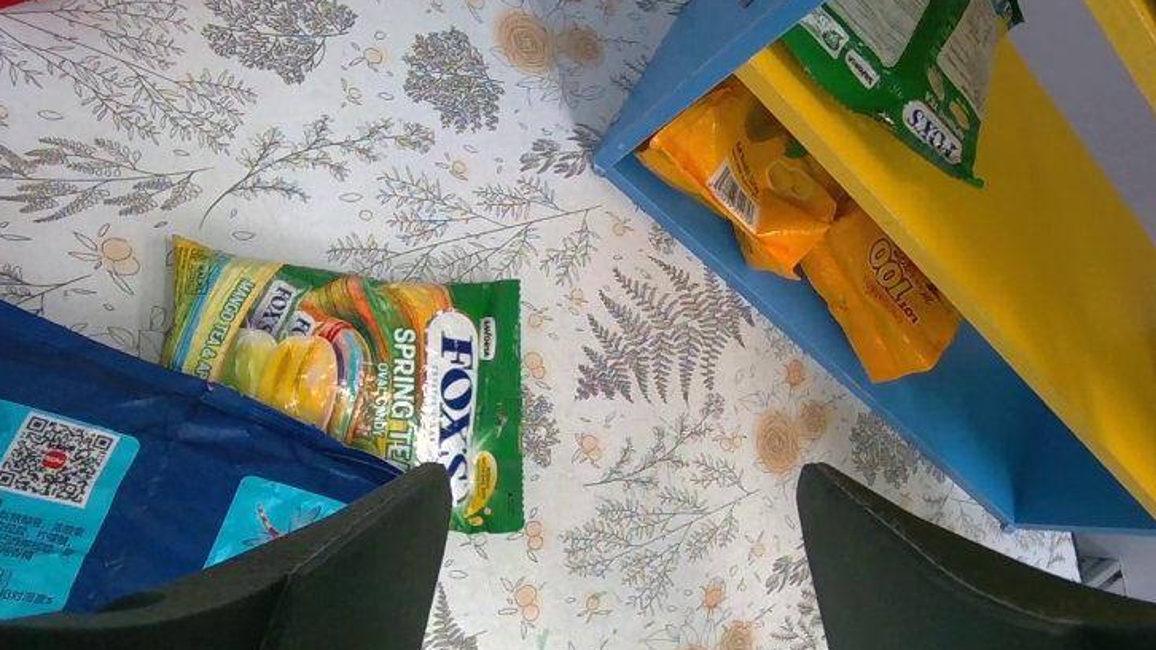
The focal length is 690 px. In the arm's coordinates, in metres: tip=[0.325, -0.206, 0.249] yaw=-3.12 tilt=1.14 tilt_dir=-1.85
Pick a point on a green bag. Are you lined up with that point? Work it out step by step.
Green bag: at (357, 368)
Spot straight below the gripper: (378, 488)
Offset right in the image ≈ -0.020 m
Offset up in the image ≈ 0.054 m
Image right, in the arm's axes = (cos(yaw), sin(yaw)) = (cos(-3.12), sin(-3.12)) = (-1.000, -0.022)
Image up, in the arm's axes = (-sin(yaw), cos(yaw)) = (0.022, -1.000)
Move = offset right × image right + offset up × image up = -0.020 × (-1.000, -0.022) + 0.054 × (0.022, -1.000) = (0.021, -0.054) m
Goal = tip + move = (0.325, -0.206) + (0.021, -0.054) = (0.346, -0.260) m
Distance to move = √(0.021² + (-0.054)²) = 0.058 m
Lined up (within 0.02 m)? 0.058 ≥ 0.02, so no
